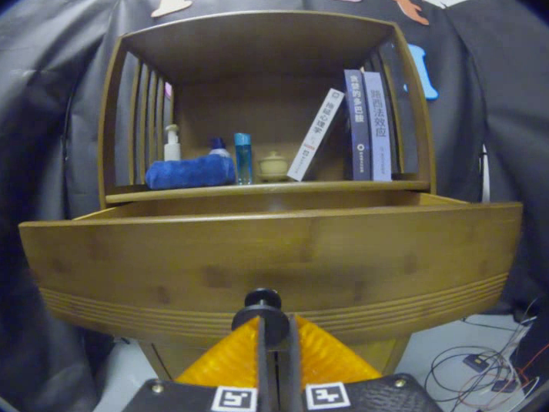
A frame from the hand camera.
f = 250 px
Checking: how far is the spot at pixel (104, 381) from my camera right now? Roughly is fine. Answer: 49 cm.
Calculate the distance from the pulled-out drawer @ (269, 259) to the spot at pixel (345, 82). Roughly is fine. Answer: 48 cm.
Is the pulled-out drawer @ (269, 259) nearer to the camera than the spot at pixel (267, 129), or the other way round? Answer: The pulled-out drawer @ (269, 259).
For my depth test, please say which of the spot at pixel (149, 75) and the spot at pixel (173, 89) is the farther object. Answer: The spot at pixel (173, 89).
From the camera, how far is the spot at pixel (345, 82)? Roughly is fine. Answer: 45 cm.
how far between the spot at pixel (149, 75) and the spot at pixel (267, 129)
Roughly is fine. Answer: 36 cm.
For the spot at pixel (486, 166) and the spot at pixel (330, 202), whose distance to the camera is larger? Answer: The spot at pixel (486, 166).
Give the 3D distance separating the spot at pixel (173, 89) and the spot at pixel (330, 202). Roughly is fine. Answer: 61 cm.
